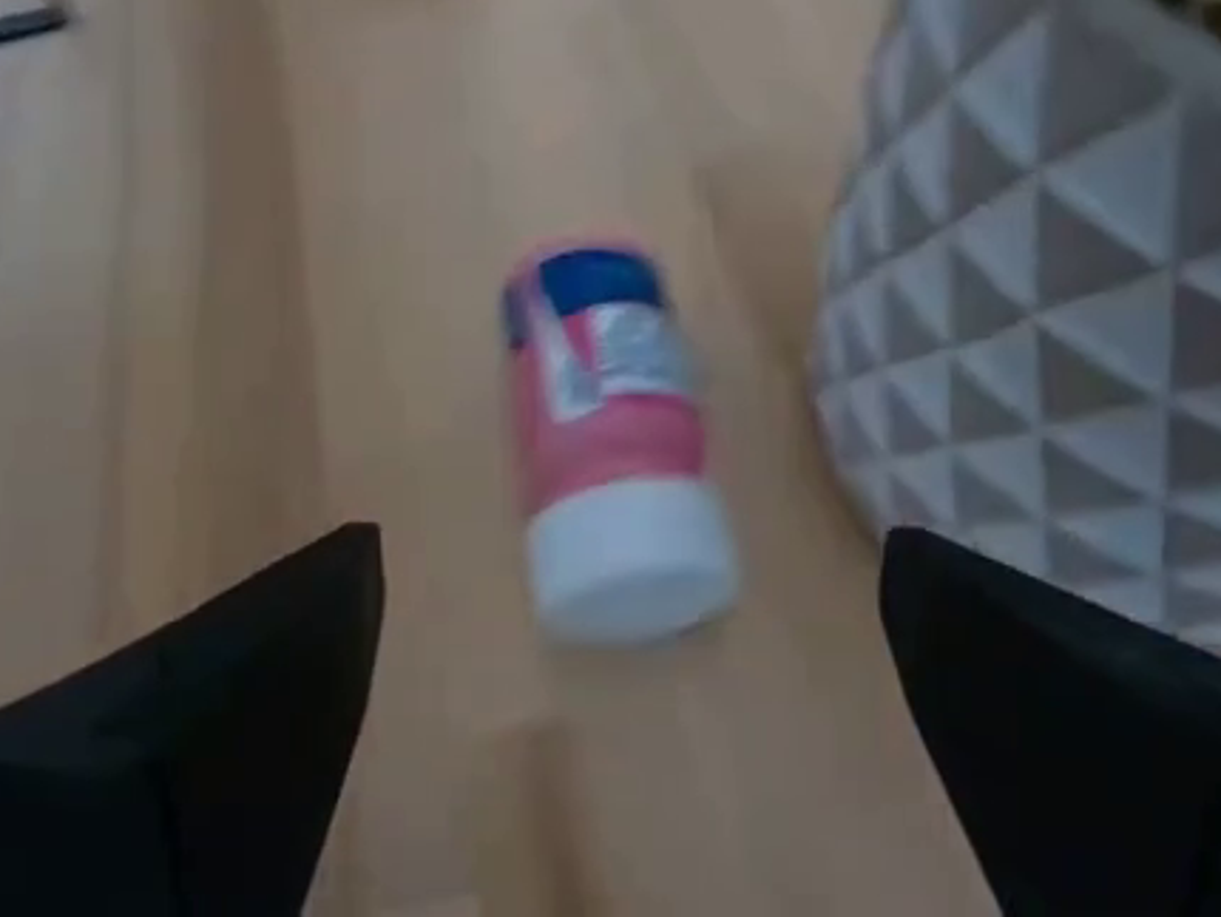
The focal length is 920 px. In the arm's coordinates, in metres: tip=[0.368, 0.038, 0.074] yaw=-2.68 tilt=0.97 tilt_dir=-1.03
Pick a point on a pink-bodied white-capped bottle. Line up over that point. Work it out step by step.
Pink-bodied white-capped bottle: at (634, 560)
Spot straight below the gripper: (676, 761)
Gap right in the image ~ -0.005 m
Gap up in the image ~ 0.025 m
Image right, in the arm's axes = (cos(yaw), sin(yaw)) = (cos(-2.68), sin(-2.68)) = (-0.895, -0.445)
Image up, in the arm's axes = (-sin(yaw), cos(yaw)) = (0.445, -0.895)
Move = gap right * image right + gap up * image up = -0.005 * (-0.895, -0.445) + 0.025 * (0.445, -0.895) = (0.016, -0.020) m
New position = tip + move = (0.368, 0.038) + (0.016, -0.020) = (0.384, 0.018) m
Distance to move = sqrt(0.016**2 + (-0.020)**2) = 0.026 m
Lined up already (within 0.02 m)? 0.026 >= 0.02, so no
